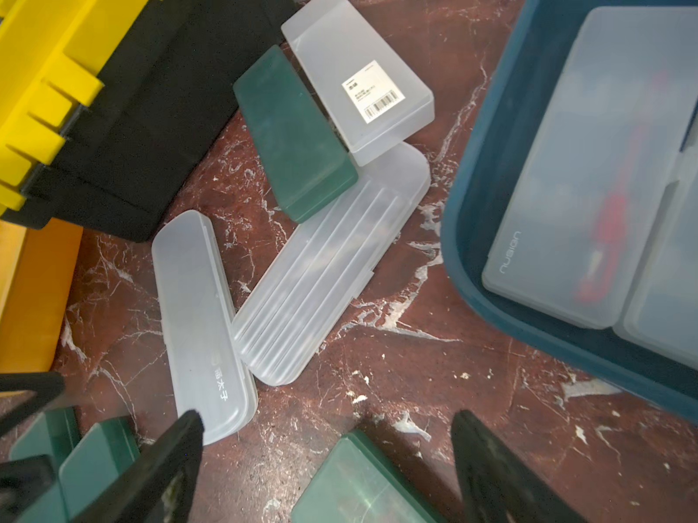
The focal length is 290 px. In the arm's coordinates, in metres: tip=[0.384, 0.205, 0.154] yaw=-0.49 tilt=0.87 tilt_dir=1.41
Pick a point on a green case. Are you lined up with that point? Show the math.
Green case: at (309, 168)
Spot straight below the gripper: (392, 395)
Offset right in the image: about -0.048 m
Offset up in the image: about 0.164 m
Image right, in the arm's axes = (cos(yaw), sin(yaw)) = (cos(-0.49), sin(-0.49)) = (0.882, -0.471)
Image up, in the arm's axes = (-sin(yaw), cos(yaw)) = (0.471, 0.882)
Move = offset right * image right + offset up * image up = -0.048 * (0.882, -0.471) + 0.164 * (0.471, 0.882) = (0.035, 0.167) m
Goal = tip + move = (0.384, 0.205) + (0.035, 0.167) = (0.419, 0.372) m
Distance to move = sqrt(0.035^2 + 0.167^2) = 0.171 m
Lined up (within 0.02 m)? 0.171 >= 0.02, so no
